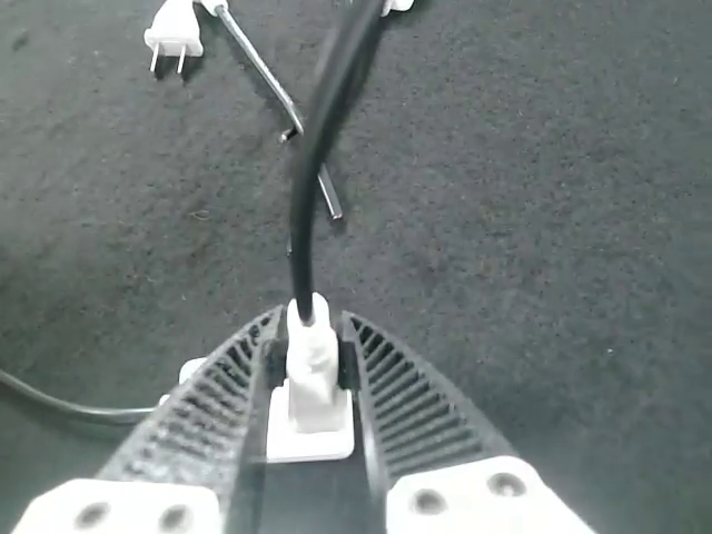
**Question:** Roughly how much farther back than the point at <328, 349> is the point at <616, 229>? Answer in a sentence.
**Answer:** Along the optical axis, the point at <616, 229> lies beyond the point at <328, 349> by 58 mm.

**Question:** For this image, determine the depth of the point at <711, 295>. Answer in a sentence.
**Answer:** The depth of the point at <711, 295> is 165 mm.

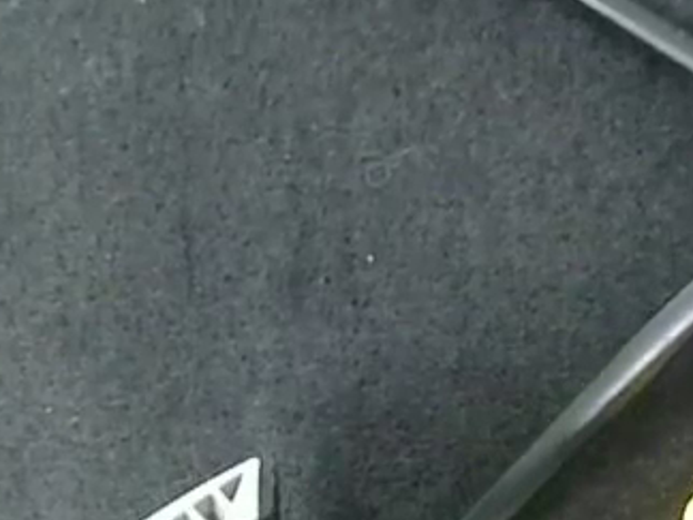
**Question:** For this image, determine the depth of the point at <636, 103>. Answer in a sentence.
**Answer:** The depth of the point at <636, 103> is 127 mm.

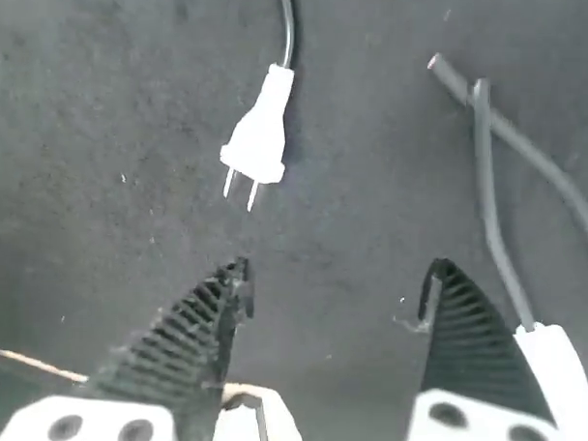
**Question:** For this image, determine the depth of the point at <132, 359>. Answer in a sentence.
**Answer:** The depth of the point at <132, 359> is 89 mm.

